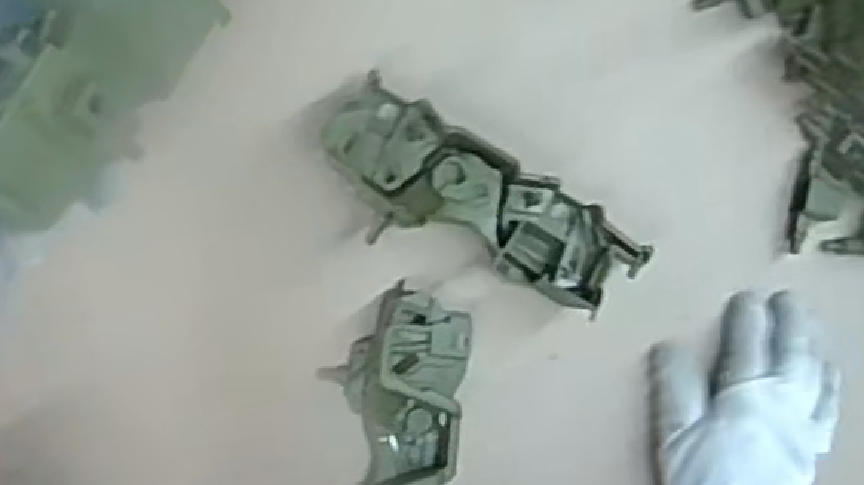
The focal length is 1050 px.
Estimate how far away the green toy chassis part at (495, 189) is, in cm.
59.8
